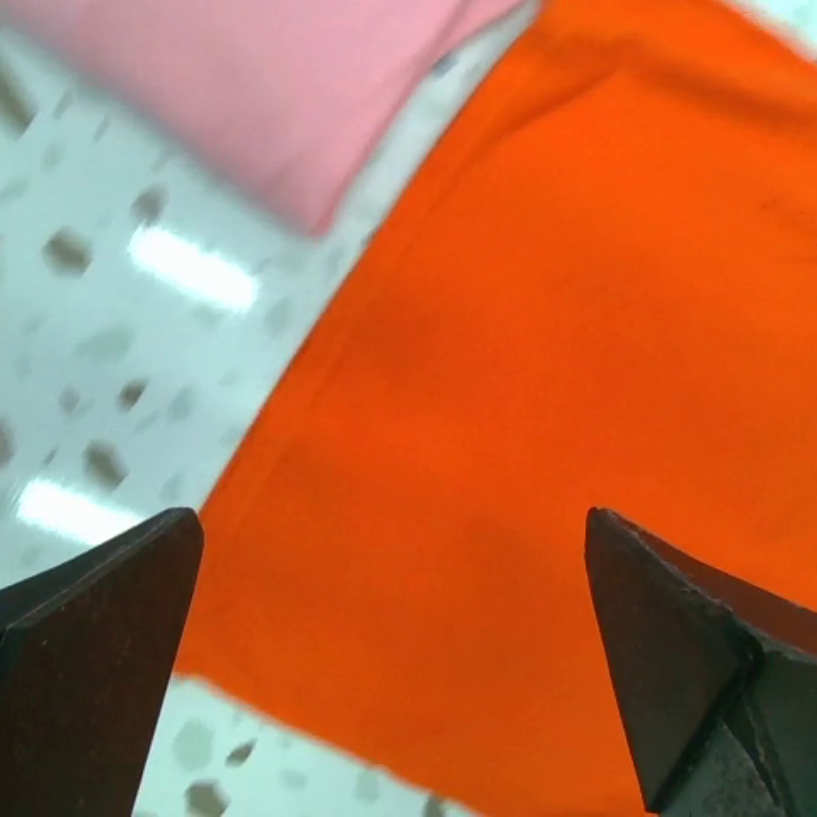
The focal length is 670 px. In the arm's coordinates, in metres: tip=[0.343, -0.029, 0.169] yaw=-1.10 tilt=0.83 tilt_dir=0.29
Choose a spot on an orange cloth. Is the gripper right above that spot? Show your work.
Orange cloth: at (659, 290)
Spot straight below the gripper: (336, 455)
Gap right in the image ≈ 0.164 m
Gap up in the image ≈ 0.082 m
Image right, in the arm's axes = (cos(yaw), sin(yaw)) = (cos(-1.10), sin(-1.10)) = (0.454, -0.891)
Image up, in the arm's axes = (-sin(yaw), cos(yaw)) = (0.891, 0.454)
Move = gap right × image right + gap up × image up = 0.164 × (0.454, -0.891) + 0.082 × (0.891, 0.454) = (0.148, -0.109) m
New position = tip + move = (0.343, -0.029) + (0.148, -0.109) = (0.491, -0.138) m
Distance to move = √(0.148² + (-0.109)²) = 0.184 m
Lined up (within 0.02 m)? 0.184 ≥ 0.02, so no
